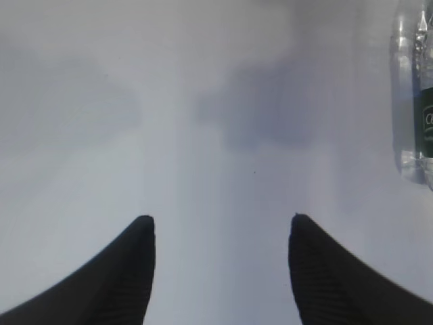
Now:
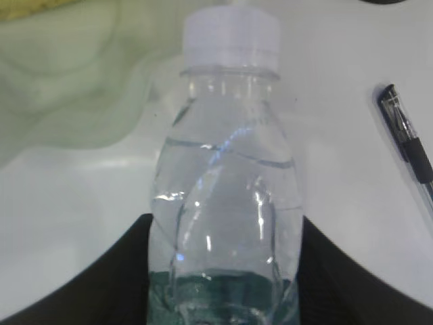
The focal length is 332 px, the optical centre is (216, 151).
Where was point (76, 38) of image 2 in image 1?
out of view
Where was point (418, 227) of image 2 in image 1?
out of view
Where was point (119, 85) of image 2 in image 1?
out of view
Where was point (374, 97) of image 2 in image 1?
out of view
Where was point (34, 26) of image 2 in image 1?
out of view
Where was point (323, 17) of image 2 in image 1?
out of view
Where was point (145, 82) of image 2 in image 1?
out of view
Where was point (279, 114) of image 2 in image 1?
out of view
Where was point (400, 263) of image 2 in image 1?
out of view
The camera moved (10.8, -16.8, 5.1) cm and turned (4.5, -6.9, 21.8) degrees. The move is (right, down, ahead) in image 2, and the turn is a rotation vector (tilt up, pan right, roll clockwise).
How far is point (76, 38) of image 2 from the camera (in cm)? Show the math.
Same point in image 1: out of view, so can't triangulate
Estimated depth ≈ 22.1 cm
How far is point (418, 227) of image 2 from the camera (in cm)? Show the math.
Same point in image 1: out of view, so can't triangulate
Estimated depth ≈ 21.8 cm
